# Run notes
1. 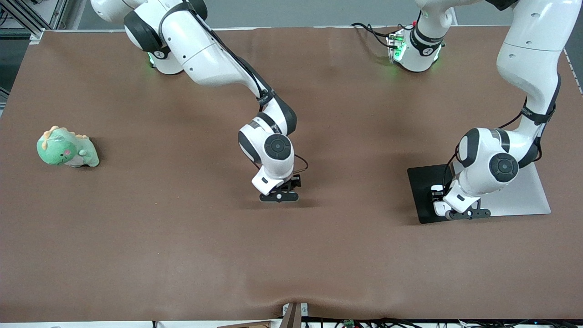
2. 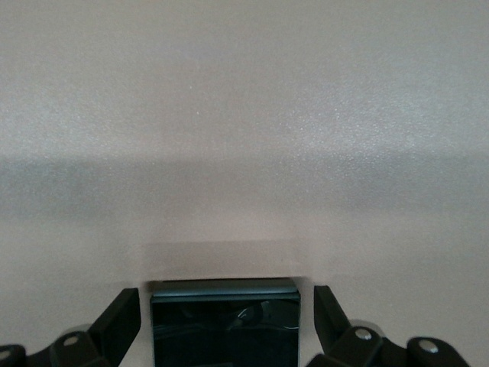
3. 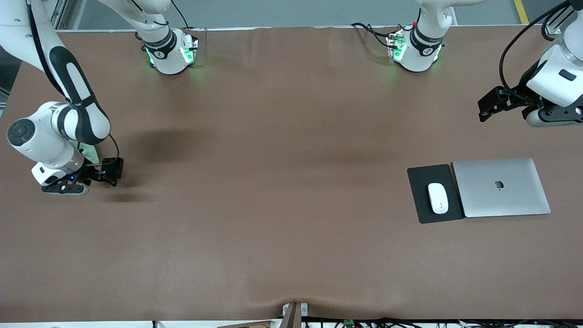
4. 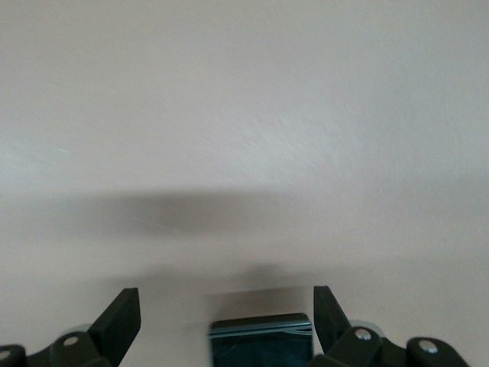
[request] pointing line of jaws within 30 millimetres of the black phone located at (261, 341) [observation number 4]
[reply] no
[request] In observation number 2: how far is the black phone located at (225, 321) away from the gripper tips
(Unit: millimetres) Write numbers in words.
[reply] twenty-five millimetres
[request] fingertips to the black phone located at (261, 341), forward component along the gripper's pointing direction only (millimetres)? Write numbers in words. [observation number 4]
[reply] nineteen millimetres
